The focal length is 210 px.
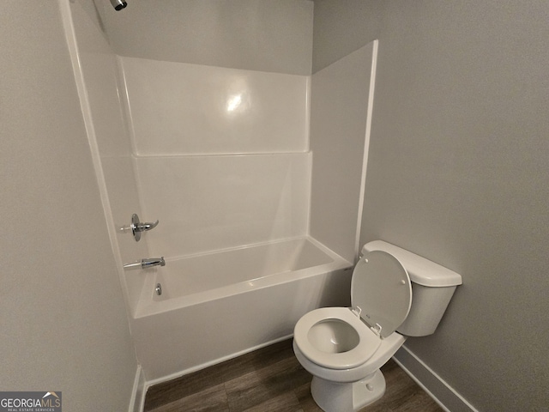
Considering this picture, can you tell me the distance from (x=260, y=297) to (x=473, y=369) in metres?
1.06

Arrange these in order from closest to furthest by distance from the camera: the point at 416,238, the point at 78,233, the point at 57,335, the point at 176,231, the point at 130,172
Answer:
the point at 57,335 → the point at 78,233 → the point at 416,238 → the point at 130,172 → the point at 176,231

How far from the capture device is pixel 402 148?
1.16 metres

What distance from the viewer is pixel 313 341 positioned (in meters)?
1.12

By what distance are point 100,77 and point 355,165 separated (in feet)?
4.89

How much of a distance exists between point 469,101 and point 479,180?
0.32 meters

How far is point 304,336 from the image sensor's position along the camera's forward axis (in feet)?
3.41

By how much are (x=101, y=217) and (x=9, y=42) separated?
598 mm

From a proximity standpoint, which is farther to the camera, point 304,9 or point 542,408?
point 304,9

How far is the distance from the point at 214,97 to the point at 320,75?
88 cm

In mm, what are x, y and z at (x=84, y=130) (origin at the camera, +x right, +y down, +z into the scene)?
(-717, -283, 809)

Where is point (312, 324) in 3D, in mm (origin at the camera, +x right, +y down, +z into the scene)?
(198, 617, 1113)

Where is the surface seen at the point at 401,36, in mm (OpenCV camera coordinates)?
(652, -873, 1104)

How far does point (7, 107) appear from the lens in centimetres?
45

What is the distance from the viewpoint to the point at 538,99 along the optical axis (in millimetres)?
702

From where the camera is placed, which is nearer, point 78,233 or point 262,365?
point 78,233

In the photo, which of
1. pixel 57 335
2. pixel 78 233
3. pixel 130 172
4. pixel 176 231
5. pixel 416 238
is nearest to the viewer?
pixel 57 335

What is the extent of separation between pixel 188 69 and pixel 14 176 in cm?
147

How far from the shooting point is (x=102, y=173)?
894 mm

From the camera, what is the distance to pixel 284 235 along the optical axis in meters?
2.11

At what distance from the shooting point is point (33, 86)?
537 mm

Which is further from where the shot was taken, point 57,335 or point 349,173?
point 349,173

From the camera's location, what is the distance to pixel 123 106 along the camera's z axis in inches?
56.5
